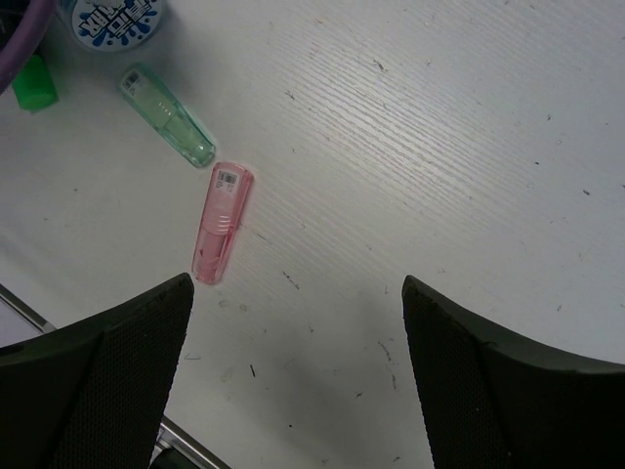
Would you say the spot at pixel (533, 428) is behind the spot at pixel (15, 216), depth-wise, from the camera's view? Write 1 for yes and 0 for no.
0
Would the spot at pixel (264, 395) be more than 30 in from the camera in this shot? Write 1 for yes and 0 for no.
0
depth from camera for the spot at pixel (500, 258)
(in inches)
9.6 in
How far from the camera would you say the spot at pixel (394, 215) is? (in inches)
9.9 in
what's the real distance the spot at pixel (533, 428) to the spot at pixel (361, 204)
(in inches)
7.9 in
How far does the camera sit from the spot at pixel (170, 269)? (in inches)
11.0 in
